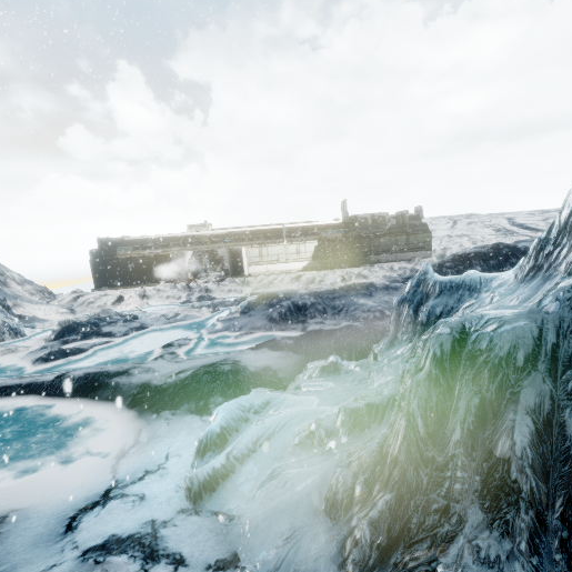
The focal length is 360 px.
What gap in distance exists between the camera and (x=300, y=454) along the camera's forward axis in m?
5.78

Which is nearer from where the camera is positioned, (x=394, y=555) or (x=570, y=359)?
(x=570, y=359)

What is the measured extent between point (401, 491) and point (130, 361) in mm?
14107

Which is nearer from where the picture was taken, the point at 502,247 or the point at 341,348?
the point at 341,348

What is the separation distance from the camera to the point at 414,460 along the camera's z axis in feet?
10.2

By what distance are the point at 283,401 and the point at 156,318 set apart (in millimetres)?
16708

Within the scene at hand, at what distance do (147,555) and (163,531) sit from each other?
1.55 feet

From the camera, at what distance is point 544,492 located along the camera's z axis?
225cm

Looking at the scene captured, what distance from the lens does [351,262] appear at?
113ft

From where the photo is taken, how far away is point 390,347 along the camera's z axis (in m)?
7.38

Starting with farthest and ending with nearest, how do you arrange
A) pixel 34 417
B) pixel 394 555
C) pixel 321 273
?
pixel 321 273 > pixel 34 417 > pixel 394 555

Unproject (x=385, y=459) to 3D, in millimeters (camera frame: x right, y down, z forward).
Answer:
(1107, 1914, 3748)

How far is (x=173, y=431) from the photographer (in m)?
8.39

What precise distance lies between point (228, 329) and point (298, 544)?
14129 millimetres

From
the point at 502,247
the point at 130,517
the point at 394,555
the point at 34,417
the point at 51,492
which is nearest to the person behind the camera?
the point at 394,555

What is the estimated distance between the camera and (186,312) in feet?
74.5

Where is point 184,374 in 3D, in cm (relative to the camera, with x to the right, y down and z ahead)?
(-302, 272, 1089)

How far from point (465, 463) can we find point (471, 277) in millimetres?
4642

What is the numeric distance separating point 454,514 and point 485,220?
61433 mm

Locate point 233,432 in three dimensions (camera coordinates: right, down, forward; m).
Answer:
(-1.03, 2.97, 7.11)

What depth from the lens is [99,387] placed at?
11.5m

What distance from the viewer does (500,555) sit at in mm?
2231

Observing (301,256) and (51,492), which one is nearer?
(51,492)
